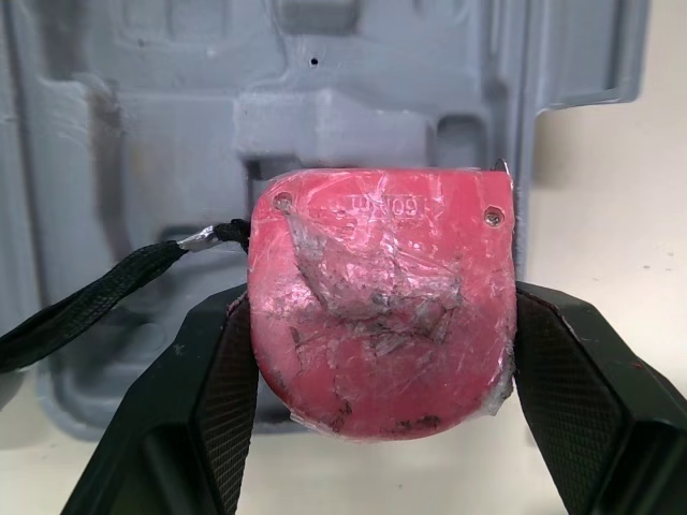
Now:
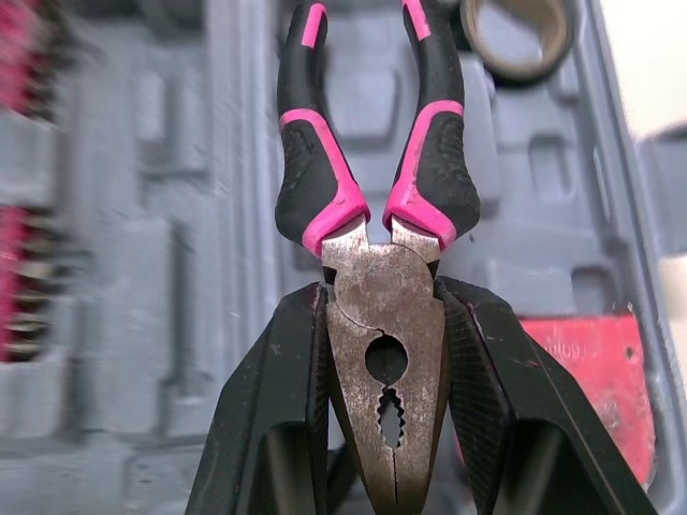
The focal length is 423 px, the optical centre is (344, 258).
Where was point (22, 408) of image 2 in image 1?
out of view
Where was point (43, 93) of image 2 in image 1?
out of view
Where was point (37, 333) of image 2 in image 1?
out of view
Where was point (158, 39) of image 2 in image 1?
out of view
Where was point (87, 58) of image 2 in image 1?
out of view
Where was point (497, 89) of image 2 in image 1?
out of view
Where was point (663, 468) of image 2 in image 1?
hidden
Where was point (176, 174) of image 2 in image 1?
out of view
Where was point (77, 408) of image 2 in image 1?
out of view
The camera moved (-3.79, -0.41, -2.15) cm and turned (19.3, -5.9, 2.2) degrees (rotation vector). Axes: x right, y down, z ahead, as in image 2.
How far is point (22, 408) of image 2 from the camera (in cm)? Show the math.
In image 1: out of view, so can't triangulate
Depth ≈ 11.8 cm
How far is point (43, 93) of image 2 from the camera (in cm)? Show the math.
In image 1: out of view, so can't triangulate
Depth ≈ 13.9 cm
